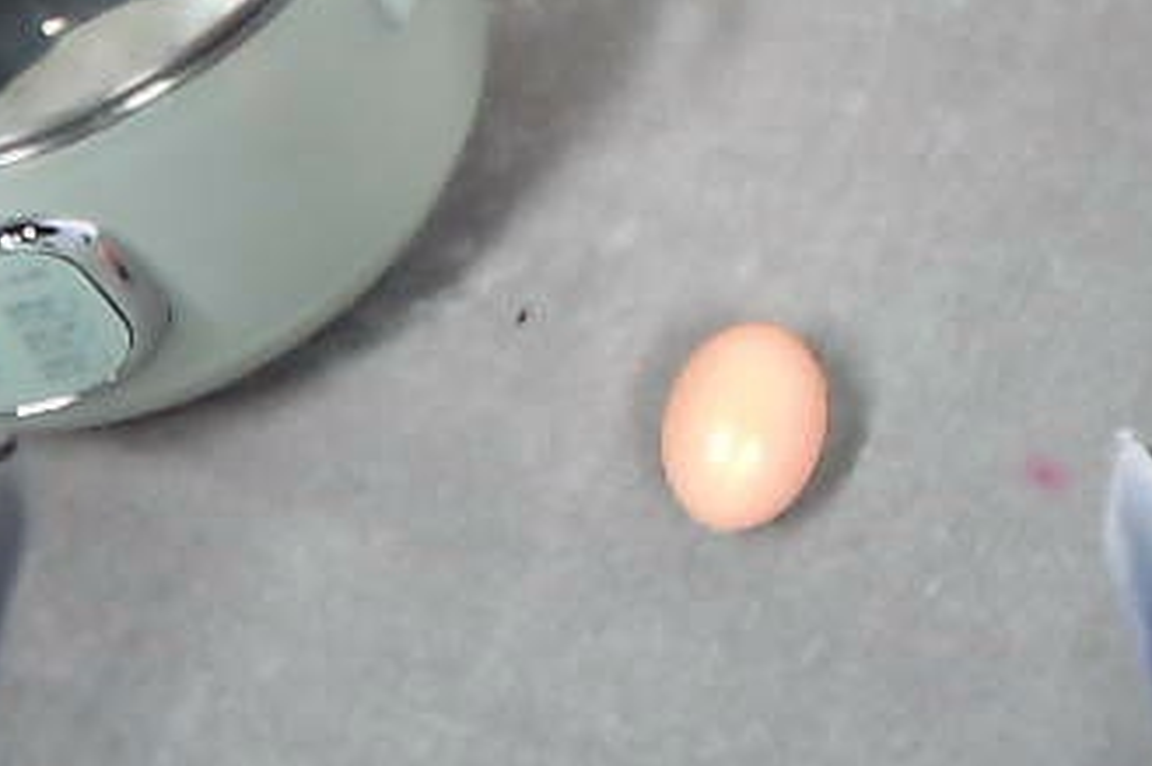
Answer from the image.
### Which side of centre, right or left, is the only one the pot near (281, 201) is absent from?
right

### If a list named the pot near (281, 201) as the bulky one and the egg near (744, 424) as the compact one, would the list contain an error?
no

